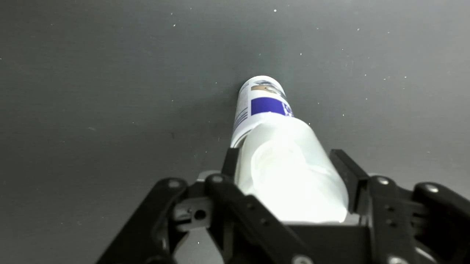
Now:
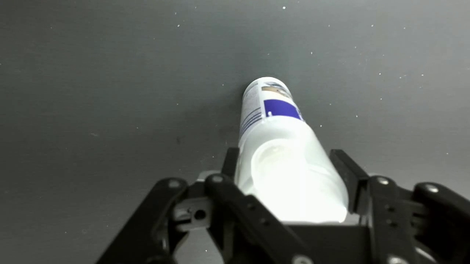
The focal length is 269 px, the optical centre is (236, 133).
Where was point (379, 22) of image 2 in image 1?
[366, 26]
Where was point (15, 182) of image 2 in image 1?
[12, 175]
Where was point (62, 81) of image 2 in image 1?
[60, 77]
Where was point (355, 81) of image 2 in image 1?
[343, 82]
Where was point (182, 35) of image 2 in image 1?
[178, 34]
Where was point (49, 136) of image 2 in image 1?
[47, 130]
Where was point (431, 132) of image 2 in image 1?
[414, 131]
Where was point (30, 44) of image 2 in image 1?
[30, 40]
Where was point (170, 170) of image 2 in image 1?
[165, 164]
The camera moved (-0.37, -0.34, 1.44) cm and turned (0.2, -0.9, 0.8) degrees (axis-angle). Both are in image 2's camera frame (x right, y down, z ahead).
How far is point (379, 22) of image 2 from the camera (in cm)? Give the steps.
Same point in image 1: (366, 26)
Lens distortion: small
Corrected for the turn = (366, 26) rotated by (-0.2, 0.9, -0.8) degrees = (370, 24)
Parallax in x = 370 − 379 = -9 px, too small to triangulate
Estimated depth ≈ 30.1 cm
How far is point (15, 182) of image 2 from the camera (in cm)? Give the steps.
Same point in image 1: (12, 175)
Lens distortion: small
Corrected for the turn = (12, 175) rotated by (-0.2, 0.9, -0.8) degrees = (20, 178)
Parallax in x = 20 − 15 = 5 px, too small to triangulate
Estimated depth ≈ 41.8 cm
